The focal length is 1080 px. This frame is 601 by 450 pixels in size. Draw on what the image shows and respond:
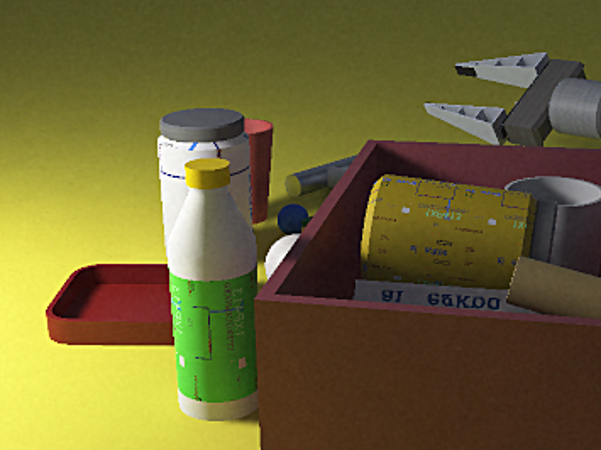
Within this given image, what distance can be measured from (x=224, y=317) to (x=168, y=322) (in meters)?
0.147

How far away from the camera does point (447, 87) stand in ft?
5.797

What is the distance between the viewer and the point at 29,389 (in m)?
0.809

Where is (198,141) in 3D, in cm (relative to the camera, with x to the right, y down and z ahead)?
(-9.2, -7.6, 98.6)

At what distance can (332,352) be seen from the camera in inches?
25.90

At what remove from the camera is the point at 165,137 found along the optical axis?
3.299ft

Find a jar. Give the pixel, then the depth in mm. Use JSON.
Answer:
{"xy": [452, 232], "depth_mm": 752}

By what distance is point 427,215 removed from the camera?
2.489ft

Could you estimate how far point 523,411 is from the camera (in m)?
0.640

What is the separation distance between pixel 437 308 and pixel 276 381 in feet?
0.371

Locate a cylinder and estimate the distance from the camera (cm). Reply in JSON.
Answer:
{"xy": [561, 291], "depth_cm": 69.2}

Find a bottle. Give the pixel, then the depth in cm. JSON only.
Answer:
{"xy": [214, 298], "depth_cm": 72.6}

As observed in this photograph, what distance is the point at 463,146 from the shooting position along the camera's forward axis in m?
0.977

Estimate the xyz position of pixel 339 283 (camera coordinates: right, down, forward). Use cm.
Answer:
(3.1, 4.7, 86.3)

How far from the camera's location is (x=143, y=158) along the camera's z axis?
4.628 feet
